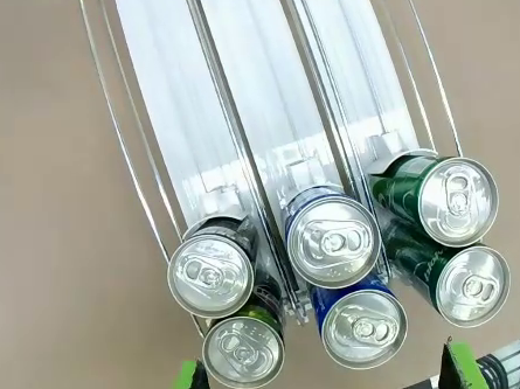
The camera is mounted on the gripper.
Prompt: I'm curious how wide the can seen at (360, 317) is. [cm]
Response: Just about 5 cm.

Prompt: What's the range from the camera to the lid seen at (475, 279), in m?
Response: Close to 0.24 m.

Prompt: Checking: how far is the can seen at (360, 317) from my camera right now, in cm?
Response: Roughly 24 cm from the viewpoint.

